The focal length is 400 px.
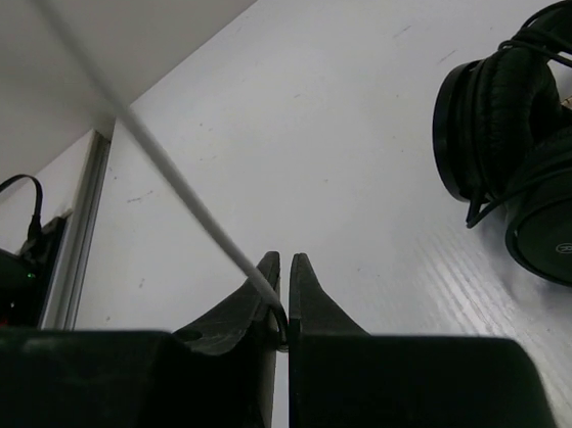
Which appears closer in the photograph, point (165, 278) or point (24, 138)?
point (165, 278)

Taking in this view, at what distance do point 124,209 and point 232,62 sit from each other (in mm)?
216

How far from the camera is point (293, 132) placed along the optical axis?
333mm

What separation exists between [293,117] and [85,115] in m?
0.434

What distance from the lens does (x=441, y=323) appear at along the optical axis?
180mm

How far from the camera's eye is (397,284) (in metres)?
0.203

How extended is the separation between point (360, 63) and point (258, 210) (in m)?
0.153

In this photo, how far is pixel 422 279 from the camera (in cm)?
19.7

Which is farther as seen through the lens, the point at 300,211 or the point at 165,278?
the point at 165,278

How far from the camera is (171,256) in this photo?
334 millimetres

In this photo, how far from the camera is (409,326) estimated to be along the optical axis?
0.615 feet

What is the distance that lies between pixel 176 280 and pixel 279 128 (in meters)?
0.152

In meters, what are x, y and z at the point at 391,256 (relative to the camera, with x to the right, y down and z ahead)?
(0.057, 0.023, 0.214)

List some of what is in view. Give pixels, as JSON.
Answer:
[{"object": "white cable", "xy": [171, 168]}]

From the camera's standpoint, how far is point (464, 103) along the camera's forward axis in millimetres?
160

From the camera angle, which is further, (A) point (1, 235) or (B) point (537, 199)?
(A) point (1, 235)

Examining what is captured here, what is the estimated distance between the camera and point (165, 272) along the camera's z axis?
1.075ft

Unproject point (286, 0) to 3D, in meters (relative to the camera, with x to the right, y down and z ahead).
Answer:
(0.000, -0.270, 0.503)
